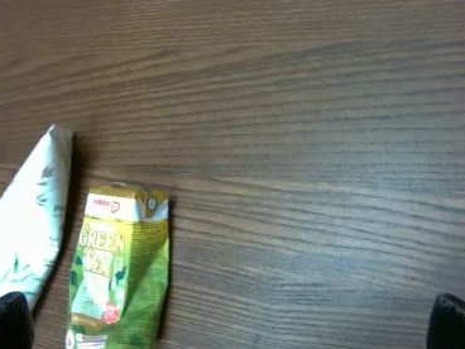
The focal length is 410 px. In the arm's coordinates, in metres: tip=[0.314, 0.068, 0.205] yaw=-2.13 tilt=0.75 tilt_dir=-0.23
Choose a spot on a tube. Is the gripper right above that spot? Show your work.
Tube: pixel (17, 248)
Where the gripper would land: (313, 291)
Offset right in the picture ≈ -0.228 m
Offset up in the picture ≈ 0.029 m
Picture right, in the arm's axes = (cos(yaw), sin(yaw)) = (cos(-2.13), sin(-2.13)) = (-0.531, -0.848)
Picture up, in the arm's axes = (-sin(yaw), cos(yaw)) = (0.848, -0.531)
Move = offset right × picture right + offset up × picture up = -0.228 × (-0.531, -0.848) + 0.029 × (0.848, -0.531) = (0.146, 0.178) m
Goal = tip + move = (0.314, 0.068) + (0.146, 0.178) = (0.460, 0.246) m
Length of the move = √(0.146² + 0.178²) = 0.230 m
Lined up (within 0.02 m)? 0.230 ≥ 0.02, so no
